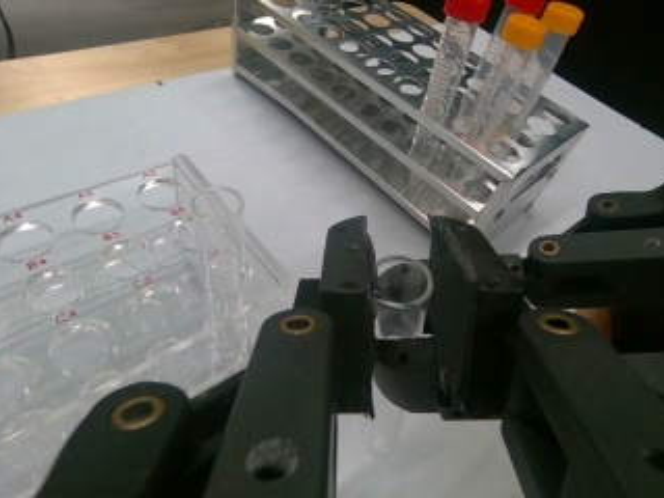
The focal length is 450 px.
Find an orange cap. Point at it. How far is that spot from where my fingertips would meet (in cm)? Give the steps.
Where the fingertips would meet: pixel (392, 257), depth ≈ 11.2 cm
Orange cap: pixel (526, 30), depth ≈ 22.5 cm
Forward = object depth − fingertip depth = 22.5 − 11.2 = 11.3 cm
Right of the fingertips ≈ 7.7 cm
Down from the fingertips ≈ -11.2 cm
Distance = √(forward² + right² + down²) = √(11.3² + 7.7² + (-11.2)²) = 17.7 cm
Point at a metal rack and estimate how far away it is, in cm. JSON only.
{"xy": [335, 57], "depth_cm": 28.0}
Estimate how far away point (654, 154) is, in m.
0.435
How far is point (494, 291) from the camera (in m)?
0.076
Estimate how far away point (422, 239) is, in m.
0.292
